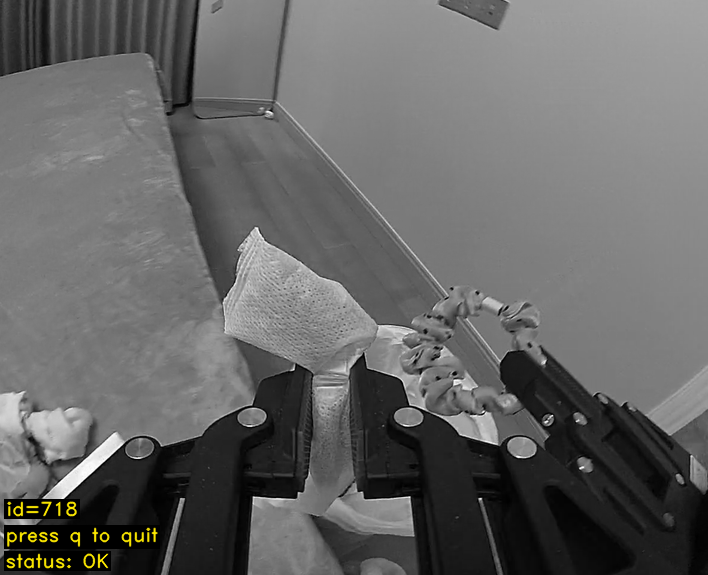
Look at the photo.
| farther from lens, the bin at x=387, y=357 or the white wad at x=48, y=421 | the bin |
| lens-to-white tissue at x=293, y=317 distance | 0.101 m |
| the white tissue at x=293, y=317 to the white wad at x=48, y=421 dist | 0.338 m |
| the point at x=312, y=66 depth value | 1.538 m |
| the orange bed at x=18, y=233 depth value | 0.404 m |
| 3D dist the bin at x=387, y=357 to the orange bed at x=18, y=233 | 0.607 m |
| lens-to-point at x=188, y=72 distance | 1.588 m |
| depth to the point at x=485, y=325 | 1.116 m |
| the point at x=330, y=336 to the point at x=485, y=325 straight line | 1.103 m |
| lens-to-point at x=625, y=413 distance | 0.139 m |
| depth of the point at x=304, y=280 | 0.100 m |
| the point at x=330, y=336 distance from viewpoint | 0.104 m |
